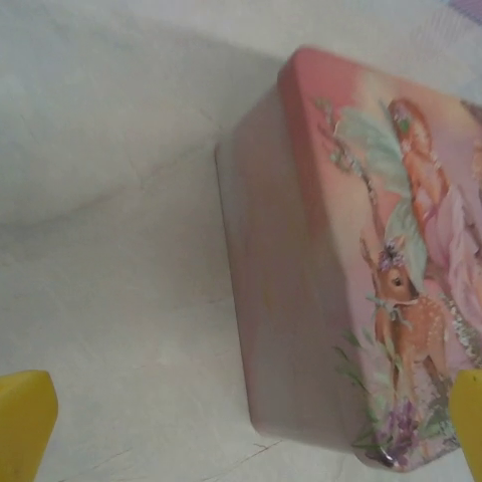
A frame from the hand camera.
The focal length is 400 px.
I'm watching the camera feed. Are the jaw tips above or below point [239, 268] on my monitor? below
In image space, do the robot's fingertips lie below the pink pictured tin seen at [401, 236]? yes
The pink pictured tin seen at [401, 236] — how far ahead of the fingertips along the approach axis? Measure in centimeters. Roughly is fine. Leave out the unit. 9
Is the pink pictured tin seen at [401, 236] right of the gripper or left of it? right
